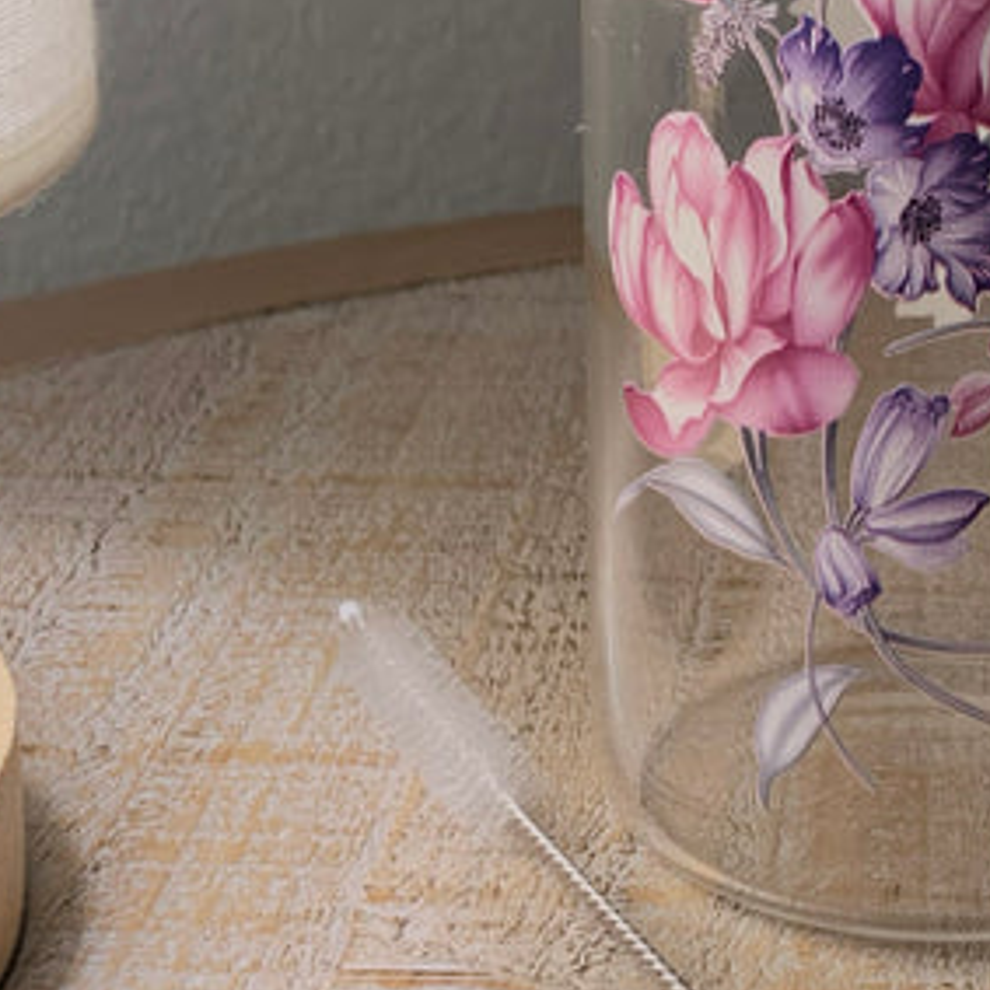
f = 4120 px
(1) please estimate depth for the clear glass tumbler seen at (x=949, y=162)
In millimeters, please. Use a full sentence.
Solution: The clear glass tumbler seen at (x=949, y=162) sits 384 millimeters from the camera.
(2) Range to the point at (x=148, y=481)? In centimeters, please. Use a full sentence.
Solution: In this image, the depth of the point at (x=148, y=481) is roughly 50.4 centimeters.
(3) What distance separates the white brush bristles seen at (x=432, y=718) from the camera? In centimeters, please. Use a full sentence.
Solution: Along the camera's viewing axis, the white brush bristles seen at (x=432, y=718) is 43.6 centimeters out.
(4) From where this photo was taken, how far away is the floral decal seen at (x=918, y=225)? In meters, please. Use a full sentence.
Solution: The floral decal seen at (x=918, y=225) sits 0.386 meters from the camera.
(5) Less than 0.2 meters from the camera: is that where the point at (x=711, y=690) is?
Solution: Nope.
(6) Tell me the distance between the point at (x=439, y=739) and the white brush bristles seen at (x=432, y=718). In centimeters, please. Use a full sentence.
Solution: The actual distance between the point at (x=439, y=739) and the white brush bristles seen at (x=432, y=718) is close to 0.5 centimeters.
